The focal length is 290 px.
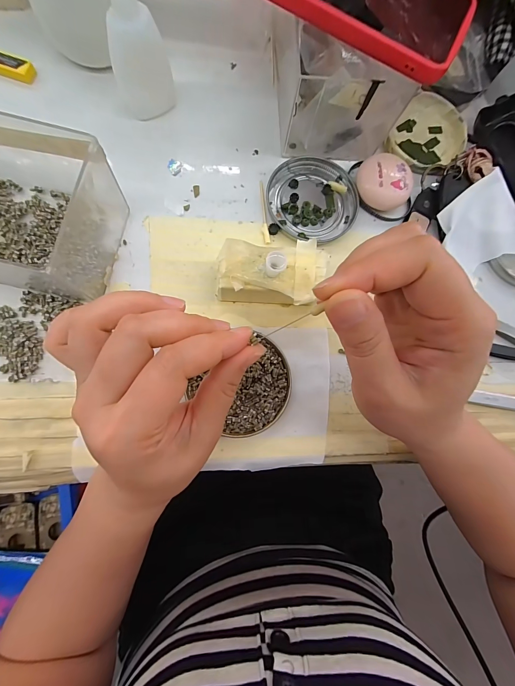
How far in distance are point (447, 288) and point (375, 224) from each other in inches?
7.11

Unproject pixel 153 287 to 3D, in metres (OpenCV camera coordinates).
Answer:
(-0.083, -0.044, 0.234)

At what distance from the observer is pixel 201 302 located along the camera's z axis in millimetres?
237

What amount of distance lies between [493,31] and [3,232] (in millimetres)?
497

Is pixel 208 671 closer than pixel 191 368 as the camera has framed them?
No

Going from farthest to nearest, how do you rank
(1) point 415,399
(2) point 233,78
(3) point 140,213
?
(2) point 233,78 → (3) point 140,213 → (1) point 415,399

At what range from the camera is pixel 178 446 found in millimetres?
147

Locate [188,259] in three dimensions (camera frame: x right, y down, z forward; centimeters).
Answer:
(-5.7, -6.9, 24.3)

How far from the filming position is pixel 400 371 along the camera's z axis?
0.432 feet

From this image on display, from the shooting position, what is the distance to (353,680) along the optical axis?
0.551 ft

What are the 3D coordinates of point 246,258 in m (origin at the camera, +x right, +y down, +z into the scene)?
(-0.008, -0.061, 0.212)

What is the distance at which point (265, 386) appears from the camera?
0.723ft

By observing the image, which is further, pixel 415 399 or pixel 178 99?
pixel 178 99

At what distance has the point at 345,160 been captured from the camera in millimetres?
273

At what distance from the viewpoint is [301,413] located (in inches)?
9.00

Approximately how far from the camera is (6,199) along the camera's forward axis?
0.754 feet

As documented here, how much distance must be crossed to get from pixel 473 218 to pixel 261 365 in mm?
228

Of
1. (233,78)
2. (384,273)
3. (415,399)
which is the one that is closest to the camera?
(384,273)

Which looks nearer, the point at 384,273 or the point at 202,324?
the point at 384,273

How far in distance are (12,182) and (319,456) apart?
1.064ft

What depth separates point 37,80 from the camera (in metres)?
0.253

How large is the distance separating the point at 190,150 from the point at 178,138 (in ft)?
0.051
